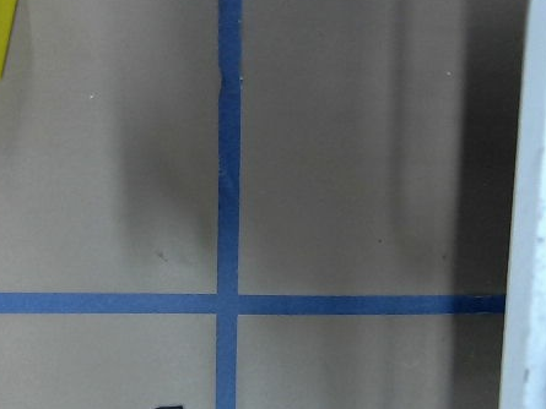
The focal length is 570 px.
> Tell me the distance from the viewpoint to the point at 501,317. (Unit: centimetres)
28.5 centimetres
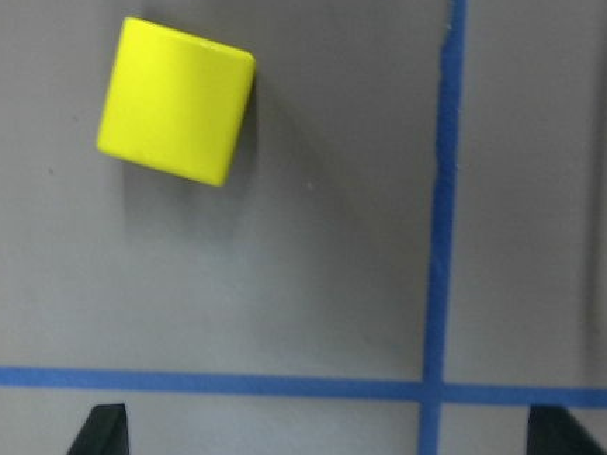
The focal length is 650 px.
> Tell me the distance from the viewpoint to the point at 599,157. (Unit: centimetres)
29.1 centimetres
